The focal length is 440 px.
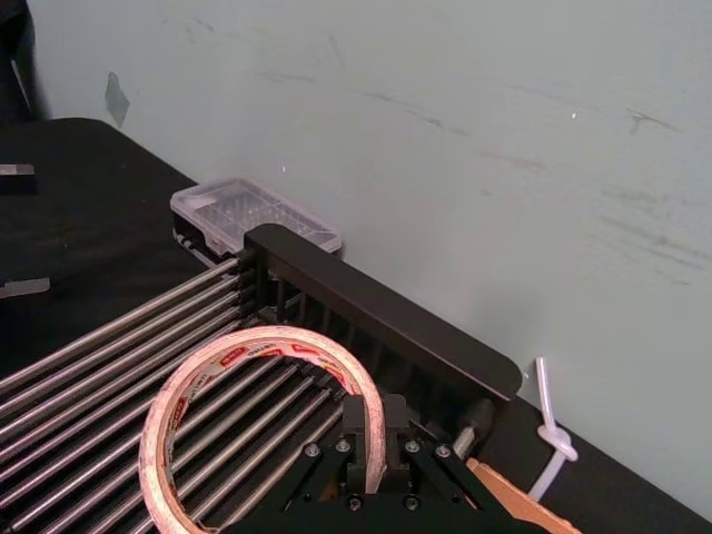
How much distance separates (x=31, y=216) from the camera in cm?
44.6

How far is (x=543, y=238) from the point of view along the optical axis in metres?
0.294

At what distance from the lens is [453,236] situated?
1.114 feet

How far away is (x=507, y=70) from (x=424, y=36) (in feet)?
0.208

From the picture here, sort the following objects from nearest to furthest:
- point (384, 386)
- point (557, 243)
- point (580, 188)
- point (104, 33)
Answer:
1. point (580, 188)
2. point (557, 243)
3. point (384, 386)
4. point (104, 33)

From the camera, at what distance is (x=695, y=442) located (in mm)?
283

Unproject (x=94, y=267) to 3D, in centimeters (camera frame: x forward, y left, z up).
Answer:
(39.8, 24.2, 0.5)

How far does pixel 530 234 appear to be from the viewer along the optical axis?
0.980 ft

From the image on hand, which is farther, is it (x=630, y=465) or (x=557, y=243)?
(x=630, y=465)

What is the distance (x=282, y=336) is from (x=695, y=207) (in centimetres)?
22.8

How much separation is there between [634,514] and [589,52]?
0.289m

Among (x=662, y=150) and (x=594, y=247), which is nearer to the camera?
(x=662, y=150)

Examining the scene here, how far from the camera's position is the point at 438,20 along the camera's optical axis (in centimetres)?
28.1

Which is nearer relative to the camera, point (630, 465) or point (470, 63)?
point (470, 63)

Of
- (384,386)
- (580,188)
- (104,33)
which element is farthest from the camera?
(104,33)

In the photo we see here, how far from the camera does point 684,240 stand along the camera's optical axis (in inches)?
9.55

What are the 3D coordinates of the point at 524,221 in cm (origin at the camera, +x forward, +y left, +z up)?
(29.8, -11.3, 3.5)

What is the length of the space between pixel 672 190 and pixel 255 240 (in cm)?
26.0

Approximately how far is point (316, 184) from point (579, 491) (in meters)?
0.322

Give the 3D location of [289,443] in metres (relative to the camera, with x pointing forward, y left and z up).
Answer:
(0.283, 0.045, -0.110)

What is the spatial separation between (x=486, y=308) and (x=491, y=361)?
0.317ft

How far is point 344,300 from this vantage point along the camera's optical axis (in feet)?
0.928

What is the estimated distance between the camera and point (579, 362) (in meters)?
0.313
